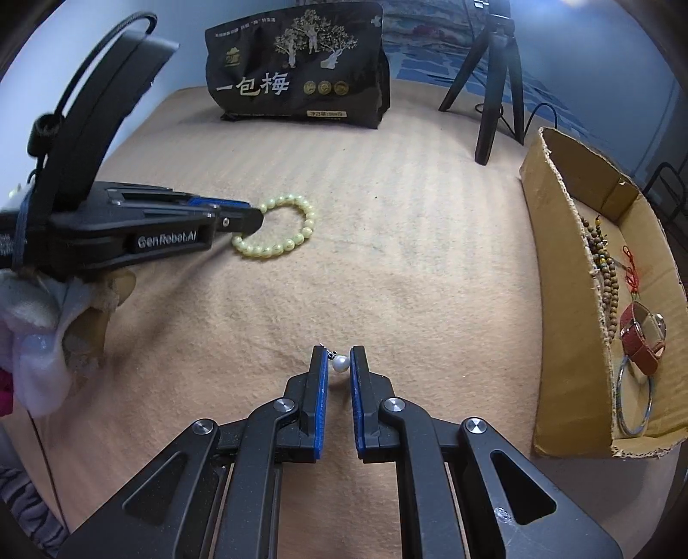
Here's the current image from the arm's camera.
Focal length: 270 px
### For this image, determine the depth of the spot at pixel 162,338. Reply in plain English.
The distance between the lens and the spot at pixel 162,338 is 14.6 cm.

### Tell me the distance between the cardboard box at 555,259 and the black tripod at 494,85. Reply in plain English.
The distance of the cardboard box at 555,259 from the black tripod at 494,85 is about 19.6 cm.

### Say how far the spot at pixel 449,450 is from the black snack bag at 296,64. Reply in plain English.
The segment joining the spot at pixel 449,450 and the black snack bag at 296,64 has a length of 34.4 cm.

### i need the depth for the spot at pixel 230,216
Reply in plain English.
From the viewpoint of this photo, the spot at pixel 230,216 is 15.5 cm away.

